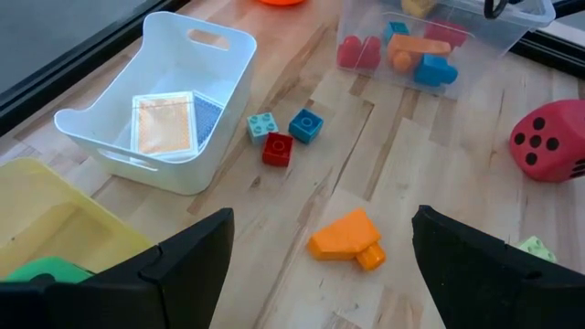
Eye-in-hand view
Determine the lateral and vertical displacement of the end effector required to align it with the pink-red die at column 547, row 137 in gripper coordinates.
Right: 304 millimeters, down: 34 millimeters.
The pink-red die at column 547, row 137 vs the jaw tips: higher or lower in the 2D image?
Higher.
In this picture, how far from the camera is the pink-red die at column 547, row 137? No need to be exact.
366 millimeters.
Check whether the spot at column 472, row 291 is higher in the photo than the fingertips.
No.
